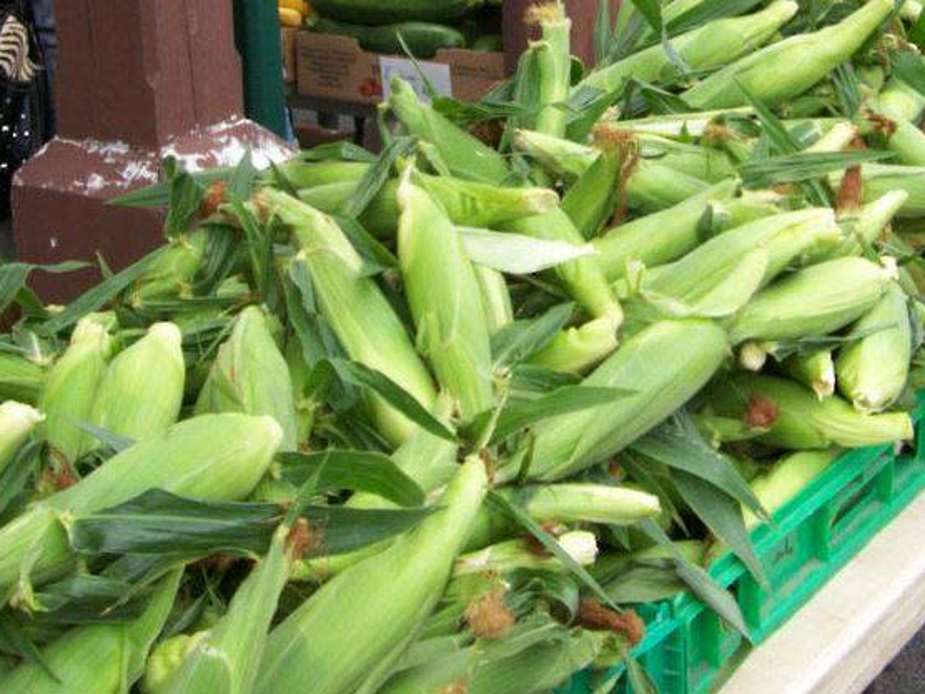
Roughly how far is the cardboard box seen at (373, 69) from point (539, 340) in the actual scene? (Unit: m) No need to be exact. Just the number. 1.7
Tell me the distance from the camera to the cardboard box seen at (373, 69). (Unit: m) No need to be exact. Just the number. 3.7
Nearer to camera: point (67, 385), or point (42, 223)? point (67, 385)
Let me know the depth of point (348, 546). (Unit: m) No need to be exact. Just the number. 1.9
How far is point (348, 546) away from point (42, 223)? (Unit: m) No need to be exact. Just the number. 1.0
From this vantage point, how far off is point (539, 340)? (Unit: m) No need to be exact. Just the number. 2.1
